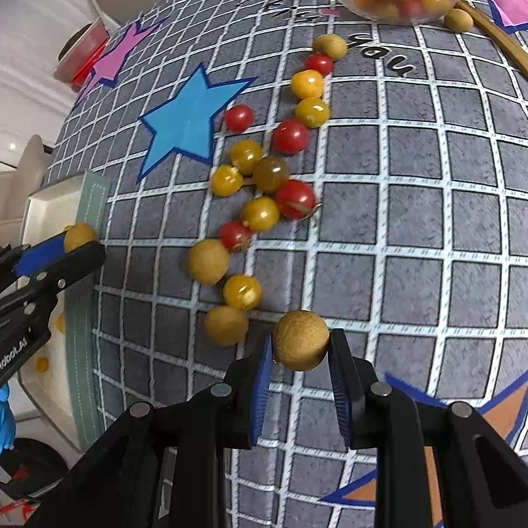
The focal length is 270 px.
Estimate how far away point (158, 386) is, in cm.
17.2
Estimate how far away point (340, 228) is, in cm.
14.9
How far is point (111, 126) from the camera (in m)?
0.226
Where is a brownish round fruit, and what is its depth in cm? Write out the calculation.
Location: (299, 336)
Opposite edges: (272, 340), (328, 340)
Apparent span = 328 - 272 = 56 px
Actual span ~ 2.2 cm
Distance from the camera = focal length * actual span / apparent span = 270 * 2.2 / 56 = 10.6 cm
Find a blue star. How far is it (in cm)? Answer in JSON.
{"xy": [181, 124], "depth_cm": 19.1}
